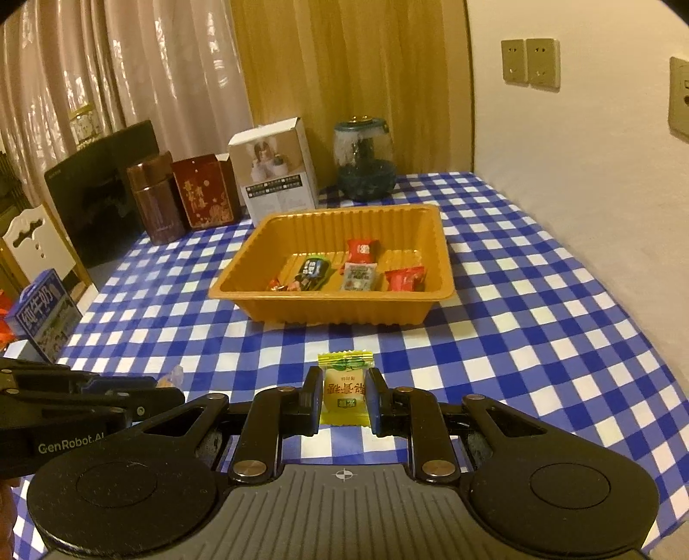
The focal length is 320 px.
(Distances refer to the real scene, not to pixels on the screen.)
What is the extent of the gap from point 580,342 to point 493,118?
1.666 ft

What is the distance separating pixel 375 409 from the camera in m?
0.100

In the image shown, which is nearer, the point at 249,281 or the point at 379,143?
the point at 249,281

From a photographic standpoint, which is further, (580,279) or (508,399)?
(580,279)

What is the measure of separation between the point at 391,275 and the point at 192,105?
146.6 centimetres

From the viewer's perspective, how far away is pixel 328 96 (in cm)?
59.3

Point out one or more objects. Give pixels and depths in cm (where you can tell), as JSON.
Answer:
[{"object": "red packet", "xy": [363, 250], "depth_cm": 45.0}, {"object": "grey packet", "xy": [359, 275], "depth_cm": 40.8}, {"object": "orange plastic tray", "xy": [450, 293], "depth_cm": 29.7}, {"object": "blue milk carton", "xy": [43, 314]}, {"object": "yellow-green wrapped candy", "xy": [344, 387], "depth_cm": 13.8}]

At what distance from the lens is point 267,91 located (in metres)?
0.571

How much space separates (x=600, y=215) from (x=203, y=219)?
0.733 metres

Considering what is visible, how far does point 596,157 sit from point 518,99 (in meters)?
0.223

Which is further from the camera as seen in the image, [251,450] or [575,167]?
[575,167]

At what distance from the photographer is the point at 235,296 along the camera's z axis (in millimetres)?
343

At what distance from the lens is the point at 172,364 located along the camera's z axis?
0.361m

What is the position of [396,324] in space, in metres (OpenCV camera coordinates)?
(0.059, 0.030, 0.365)

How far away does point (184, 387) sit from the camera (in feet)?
1.088

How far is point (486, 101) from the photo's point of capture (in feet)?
1.832

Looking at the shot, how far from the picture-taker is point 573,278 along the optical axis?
1.224 ft

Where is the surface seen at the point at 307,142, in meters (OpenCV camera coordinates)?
(-0.082, -0.344, 0.652)
